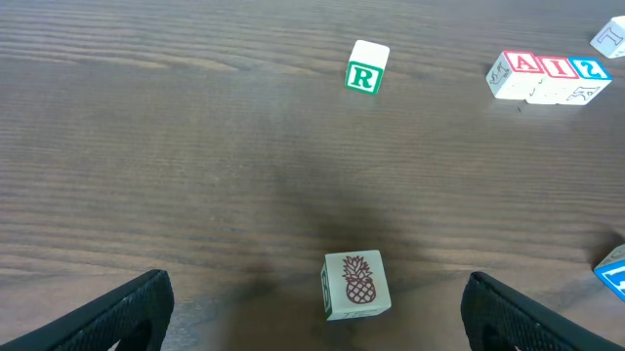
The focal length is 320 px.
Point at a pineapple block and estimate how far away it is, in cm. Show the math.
Pixel: (356, 296)
Opposite edges: (351, 253), (358, 316)
Apparent size = sqrt((358 - 351)**2 + (316 - 253)**2) = 63 px
Actual size ~ 3.1 cm
Depth = focal length * actual size / apparent size = 320 * 3.1 / 63 = 15.7 cm
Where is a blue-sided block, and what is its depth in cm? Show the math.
Pixel: (596, 78)
Opposite edges: (584, 104), (592, 57)
Apparent size = sqrt((592 - 584)**2 + (104 - 57)**2) = 48 px
Actual size ~ 4.1 cm
Depth = focal length * actual size / apparent size = 320 * 4.1 / 48 = 27.3 cm
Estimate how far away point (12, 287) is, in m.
0.17
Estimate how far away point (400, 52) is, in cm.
31.6
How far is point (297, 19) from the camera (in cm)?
33.3
